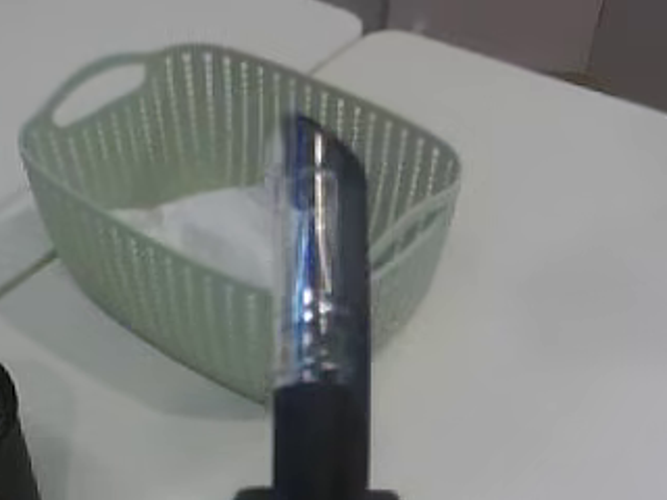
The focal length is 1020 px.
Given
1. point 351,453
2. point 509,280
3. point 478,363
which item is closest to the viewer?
point 351,453

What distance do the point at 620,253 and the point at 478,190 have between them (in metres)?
0.10

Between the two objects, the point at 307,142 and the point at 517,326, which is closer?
the point at 307,142

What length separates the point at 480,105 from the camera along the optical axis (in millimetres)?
727

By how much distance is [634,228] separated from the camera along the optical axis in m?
0.62

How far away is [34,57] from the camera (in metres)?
0.76

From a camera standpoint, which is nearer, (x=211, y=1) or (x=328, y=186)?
(x=328, y=186)

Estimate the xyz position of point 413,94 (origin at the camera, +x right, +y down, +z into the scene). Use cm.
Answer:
(5.7, -11.0, 73.6)

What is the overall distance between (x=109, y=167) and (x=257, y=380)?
0.17 metres

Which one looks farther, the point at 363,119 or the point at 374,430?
the point at 363,119

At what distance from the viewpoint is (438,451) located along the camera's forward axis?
486 mm

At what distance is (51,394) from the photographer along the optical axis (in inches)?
19.96

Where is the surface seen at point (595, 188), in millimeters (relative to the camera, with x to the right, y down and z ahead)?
(163, -38, 650)

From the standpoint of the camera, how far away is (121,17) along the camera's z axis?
81.2 cm

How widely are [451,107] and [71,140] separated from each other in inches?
11.16

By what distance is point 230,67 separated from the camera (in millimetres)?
596

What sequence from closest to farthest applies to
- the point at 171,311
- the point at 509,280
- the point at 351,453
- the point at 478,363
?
1. the point at 351,453
2. the point at 171,311
3. the point at 478,363
4. the point at 509,280

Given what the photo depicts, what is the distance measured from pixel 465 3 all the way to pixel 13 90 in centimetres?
141.0

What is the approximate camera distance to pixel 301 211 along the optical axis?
5.30 inches

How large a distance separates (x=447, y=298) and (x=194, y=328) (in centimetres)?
15.6

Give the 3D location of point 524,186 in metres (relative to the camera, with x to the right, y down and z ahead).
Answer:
(0.120, -0.040, 0.651)

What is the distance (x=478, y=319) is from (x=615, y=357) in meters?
0.07

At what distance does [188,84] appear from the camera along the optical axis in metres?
0.60
